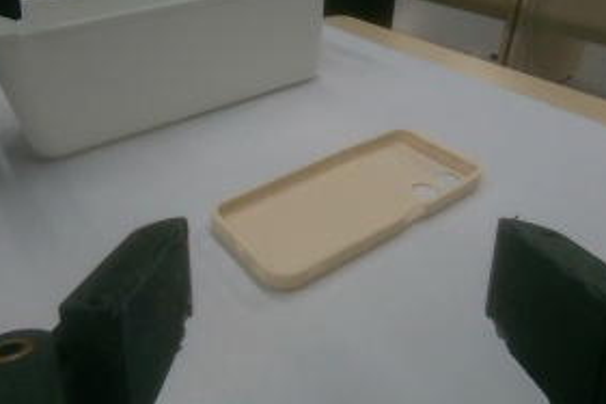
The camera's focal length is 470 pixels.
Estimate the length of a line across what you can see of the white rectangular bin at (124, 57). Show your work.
Physical size ≈ 25.6 cm
Edge pixels: (1, 84), (321, 20)
Size in the image = √((321 − 1)² + (84 − 20)²) = 326 px
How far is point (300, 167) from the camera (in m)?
0.320
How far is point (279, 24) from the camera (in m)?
0.395
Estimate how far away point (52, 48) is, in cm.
30.7
